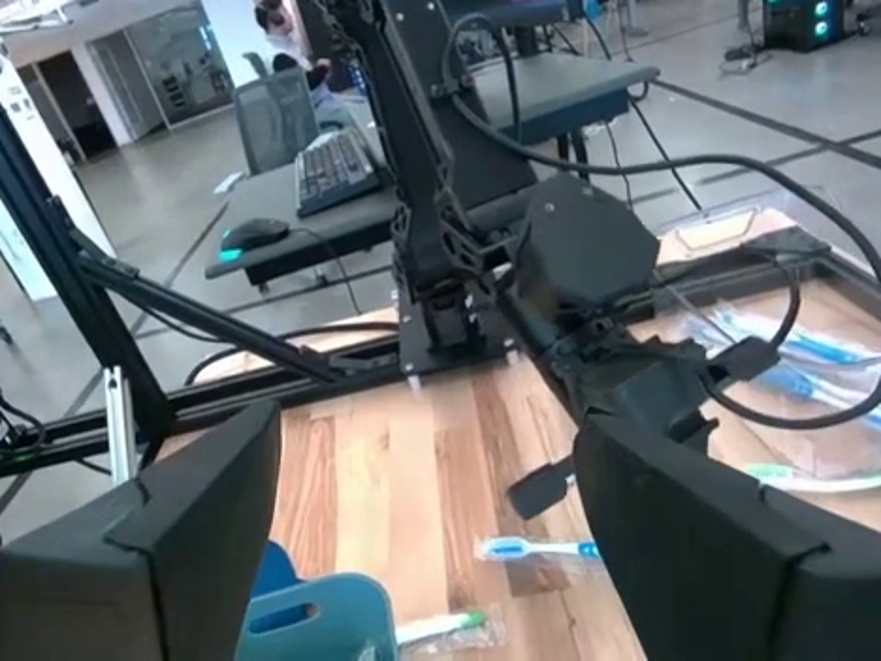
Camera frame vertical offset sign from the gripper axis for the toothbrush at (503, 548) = down
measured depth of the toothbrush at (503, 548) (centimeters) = 44.7
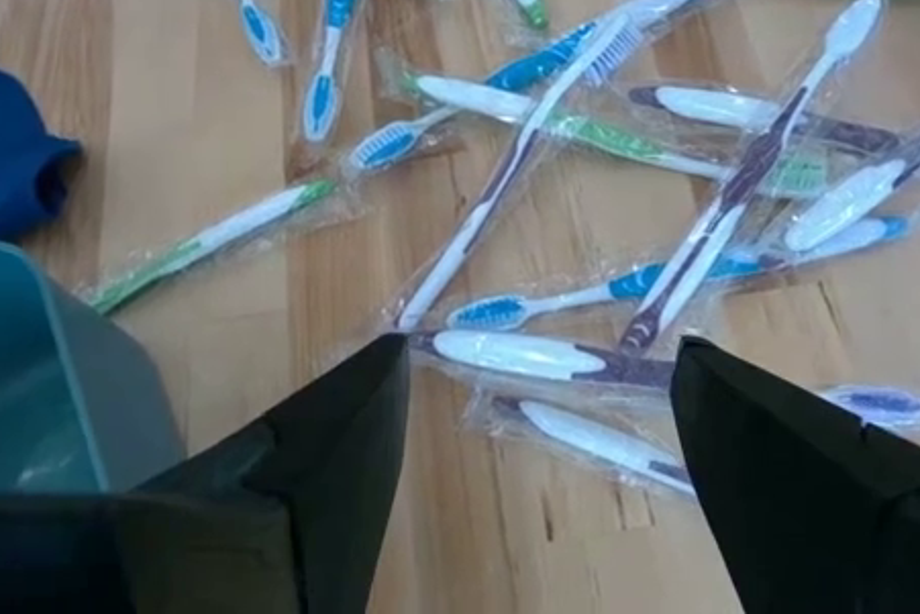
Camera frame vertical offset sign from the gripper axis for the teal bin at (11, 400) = down
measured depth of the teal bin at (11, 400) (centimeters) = 27.3
